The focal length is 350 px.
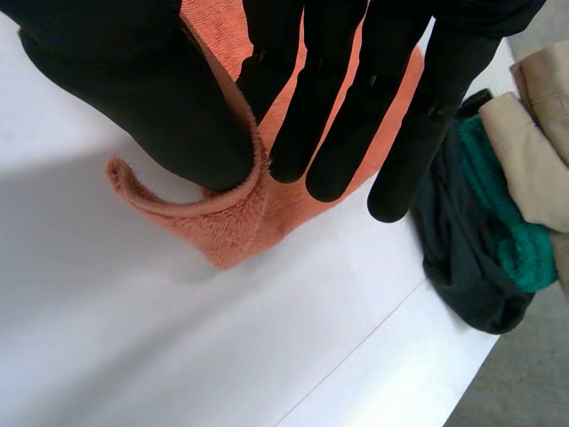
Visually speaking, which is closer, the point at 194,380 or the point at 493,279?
the point at 194,380

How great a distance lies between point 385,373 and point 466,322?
10.7 centimetres

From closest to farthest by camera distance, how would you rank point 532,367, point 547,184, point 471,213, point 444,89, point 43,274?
1. point 444,89
2. point 43,274
3. point 547,184
4. point 471,213
5. point 532,367

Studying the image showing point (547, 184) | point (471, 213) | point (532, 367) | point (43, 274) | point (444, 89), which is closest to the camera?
point (444, 89)

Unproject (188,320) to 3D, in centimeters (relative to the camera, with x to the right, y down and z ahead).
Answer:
(-5.8, 6.8, 21.7)

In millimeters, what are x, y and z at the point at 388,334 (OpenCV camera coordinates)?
(96, 110, 312)

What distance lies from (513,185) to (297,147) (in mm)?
234

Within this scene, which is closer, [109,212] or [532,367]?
[109,212]

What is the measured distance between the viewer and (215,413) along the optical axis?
0.714ft

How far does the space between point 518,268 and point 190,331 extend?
0.287 meters

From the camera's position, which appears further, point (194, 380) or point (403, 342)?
point (403, 342)

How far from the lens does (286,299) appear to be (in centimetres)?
25.9

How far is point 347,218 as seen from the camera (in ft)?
1.003

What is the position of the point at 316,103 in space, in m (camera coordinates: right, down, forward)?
(0.013, -0.040, 0.131)

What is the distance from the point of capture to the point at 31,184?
0.183 m

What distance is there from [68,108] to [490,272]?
35.6cm

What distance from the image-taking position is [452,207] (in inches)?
12.57

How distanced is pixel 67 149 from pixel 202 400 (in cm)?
16.8

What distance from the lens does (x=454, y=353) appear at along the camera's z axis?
14.17 inches

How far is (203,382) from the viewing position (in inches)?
8.52

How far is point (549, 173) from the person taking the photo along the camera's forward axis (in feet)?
0.887

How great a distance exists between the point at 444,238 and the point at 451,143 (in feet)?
0.285

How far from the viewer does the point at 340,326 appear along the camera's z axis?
28.3cm
